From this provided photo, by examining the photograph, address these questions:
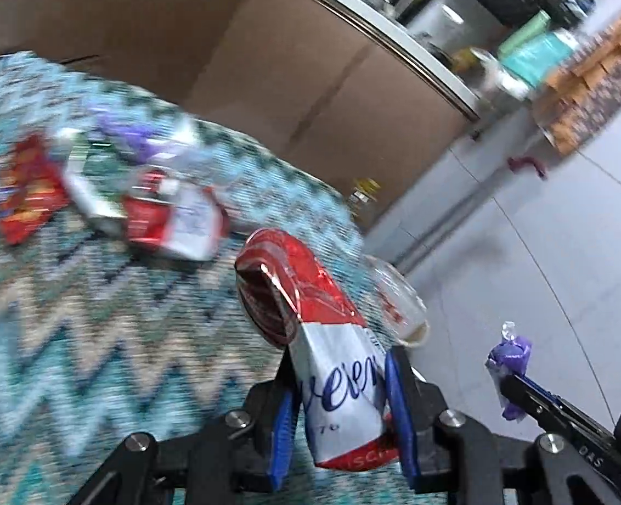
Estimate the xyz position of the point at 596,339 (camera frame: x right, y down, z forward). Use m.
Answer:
(0.512, 0.154, 0.429)

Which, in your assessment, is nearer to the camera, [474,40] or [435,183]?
[435,183]

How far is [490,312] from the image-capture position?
2.388 feet

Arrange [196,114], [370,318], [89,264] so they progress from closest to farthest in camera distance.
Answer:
1. [89,264]
2. [370,318]
3. [196,114]

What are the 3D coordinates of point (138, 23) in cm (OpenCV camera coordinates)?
(-38.5, -49.0, 53.2)

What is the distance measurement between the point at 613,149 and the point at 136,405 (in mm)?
1015

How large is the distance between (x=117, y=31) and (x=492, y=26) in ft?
5.202

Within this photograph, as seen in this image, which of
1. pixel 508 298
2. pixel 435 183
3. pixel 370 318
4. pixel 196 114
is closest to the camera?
pixel 370 318

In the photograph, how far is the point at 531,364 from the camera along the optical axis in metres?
0.541

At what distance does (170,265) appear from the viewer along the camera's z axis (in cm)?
26.6

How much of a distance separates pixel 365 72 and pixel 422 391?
1.125 metres

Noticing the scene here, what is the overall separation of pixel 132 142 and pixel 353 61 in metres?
0.942

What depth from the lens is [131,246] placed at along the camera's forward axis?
253 millimetres

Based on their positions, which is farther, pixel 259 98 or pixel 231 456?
pixel 259 98

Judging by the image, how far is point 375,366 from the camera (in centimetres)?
10.4

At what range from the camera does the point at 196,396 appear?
20.5 cm

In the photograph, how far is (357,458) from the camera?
8.9 centimetres

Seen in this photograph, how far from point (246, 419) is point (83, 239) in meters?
0.228

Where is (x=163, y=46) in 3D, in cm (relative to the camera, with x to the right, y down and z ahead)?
(-40.0, -54.0, 70.6)

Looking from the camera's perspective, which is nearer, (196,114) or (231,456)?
(231,456)

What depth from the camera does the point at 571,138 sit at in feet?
2.238

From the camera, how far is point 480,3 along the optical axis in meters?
1.139

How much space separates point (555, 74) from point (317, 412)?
1.012 meters
